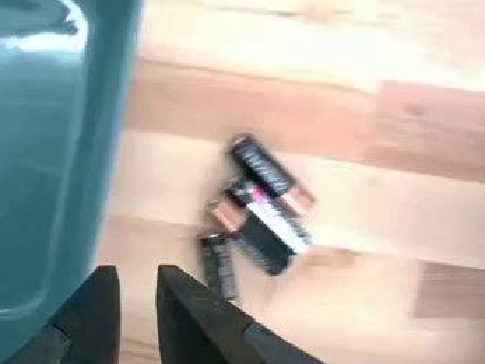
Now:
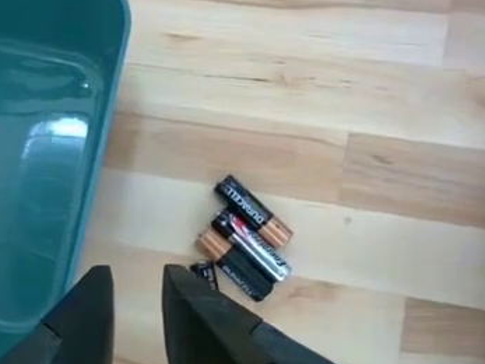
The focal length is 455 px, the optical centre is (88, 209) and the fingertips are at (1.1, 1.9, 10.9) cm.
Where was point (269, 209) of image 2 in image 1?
[290, 173]
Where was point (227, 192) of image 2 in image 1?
[243, 156]
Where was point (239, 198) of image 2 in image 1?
[257, 163]
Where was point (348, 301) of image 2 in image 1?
[367, 268]
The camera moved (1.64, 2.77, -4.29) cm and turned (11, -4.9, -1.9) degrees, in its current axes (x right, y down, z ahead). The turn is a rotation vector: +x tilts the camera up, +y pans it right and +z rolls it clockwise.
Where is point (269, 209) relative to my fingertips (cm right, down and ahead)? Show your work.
In image 1: (290, 173)
Lens distortion: small
With the camera's turn undone = (290, 173) rotated by (-11, 4.9, 1.9) degrees = (339, 269)
Disparity in x = 339 − 269 = 70 px
Pixels from centre = 339 − 88 = 251 px
Depth = (focal length × move right − pixels from centre × move ahead) ÷ disparity = (455 × 1.64 − 251 × (-4.29)) ÷ 70 = (746.2 − (-1076.79)) ÷ 70 = 1822.99 ÷ 70 = 26.0 cm
Right of the camera = (x − centre x) × depth ÷ focal length = (269 − 88) × 26.0 ÷ 455 = 10.3 cm
Down from the camera = (y − centre y) × depth ÷ focal length = (209 − 209) × 26.0 ÷ 455 = 0.0 cm
From the fingertips = (right, down, depth) − fingertips = (10.3, 0.0, 26.0) − (1.1, 1.9, 10.9) = (9.2, -1.9, 15.1) cm
Between the fingers? no
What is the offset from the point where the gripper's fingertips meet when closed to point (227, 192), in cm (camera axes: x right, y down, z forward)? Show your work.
In image 1: (243, 156)
Lens distortion: small
With the camera's turn undone = (243, 156) rotated by (-11, 4.9, 1.9) degrees = (288, 249)
Disparity in x = 288 − 227 = 61 px
Pixels from centre = 288 − 88 = 200 px
Depth = (focal length × move right − pixels from centre × move ahead) ÷ disparity = (455 × 1.64 − 200 × (-4.29)) ÷ 61 = (746.2 − (-858)) ÷ 61 = 1604.2 ÷ 61 = 26.3 cm
Right of the camera = (x − centre x) × depth ÷ focal length = (227 − 88) × 26.3 ÷ 455 = 8.0 cm
Down from the camera = (y − centre y) × depth ÷ focal length = (192 − 209) × 26.3 ÷ 455 = -1.0 cm
From the fingertips = (right, down, depth) − fingertips = (8.0, -1.0, 26.3) − (1.1, 1.9, 10.9) = (6.9, -2.9, 15.4) cm
Between the fingers? no
